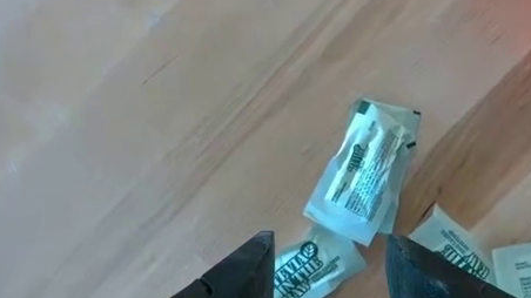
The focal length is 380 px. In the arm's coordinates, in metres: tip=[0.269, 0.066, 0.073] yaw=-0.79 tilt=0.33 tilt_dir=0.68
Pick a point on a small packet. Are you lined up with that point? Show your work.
Small packet: pixel (317, 262)
Going straight down, the gripper lands at: (317, 225)
Error right in the picture ≈ 0.000 m
Error up in the picture ≈ -0.018 m
Picture right, in the arm's axes = (cos(yaw), sin(yaw)) = (cos(-0.79), sin(-0.79)) = (0.704, -0.710)
Picture up, in the arm's axes = (-sin(yaw), cos(yaw)) = (0.710, 0.704)
Move = error right · picture right + error up · picture up = 0.000 · (0.704, -0.710) + (-0.018) · (0.710, 0.704) = (-0.013, -0.013) m
Goal = tip + move = (0.269, 0.066) + (-0.013, -0.013) = (0.256, 0.053) m
Distance to move = √((-0.013)² + (-0.013)²) = 0.018 m
Lined up (within 0.02 m)? 0.018 < 0.02, so yes
